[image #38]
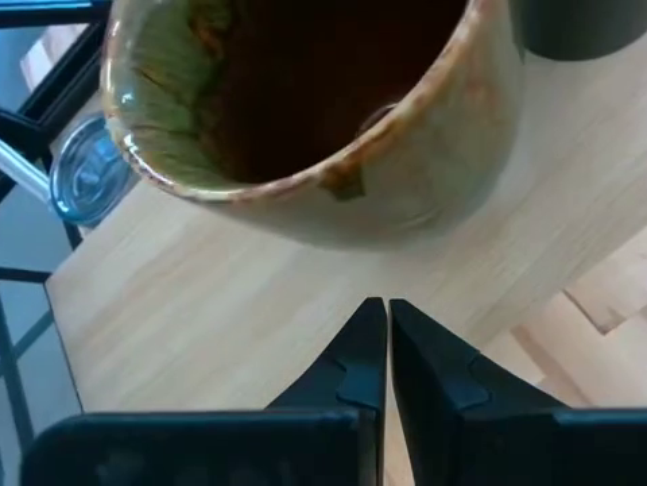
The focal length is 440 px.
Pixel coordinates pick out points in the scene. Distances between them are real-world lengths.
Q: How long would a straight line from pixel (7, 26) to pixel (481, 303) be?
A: Roughly 59.4 centimetres
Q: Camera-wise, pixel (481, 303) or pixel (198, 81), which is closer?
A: Pixel (198, 81)
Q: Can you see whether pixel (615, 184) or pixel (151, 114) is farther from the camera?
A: Pixel (615, 184)
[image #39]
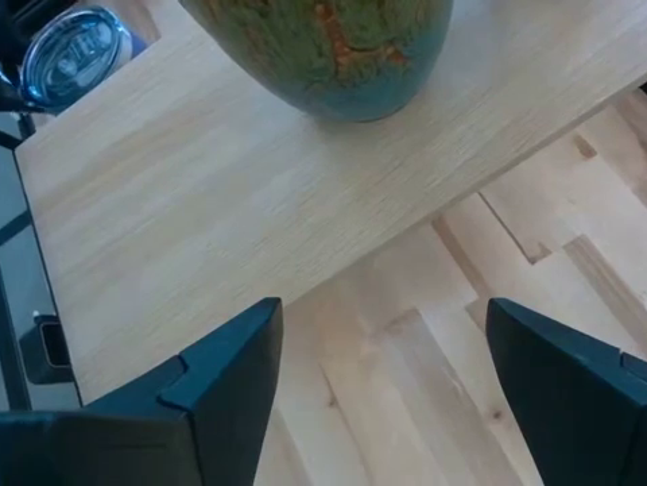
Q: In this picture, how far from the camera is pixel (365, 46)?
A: Roughly 14.3 centimetres
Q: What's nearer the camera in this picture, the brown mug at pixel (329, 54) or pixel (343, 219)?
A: The brown mug at pixel (329, 54)
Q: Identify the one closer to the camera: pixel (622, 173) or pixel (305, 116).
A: Pixel (305, 116)
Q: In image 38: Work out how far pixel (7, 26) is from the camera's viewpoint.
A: Roughly 50.8 centimetres
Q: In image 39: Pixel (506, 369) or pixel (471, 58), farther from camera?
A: Pixel (471, 58)
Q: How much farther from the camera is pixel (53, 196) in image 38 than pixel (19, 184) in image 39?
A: 9.6 centimetres
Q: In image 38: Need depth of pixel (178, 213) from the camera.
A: Roughly 25.6 centimetres
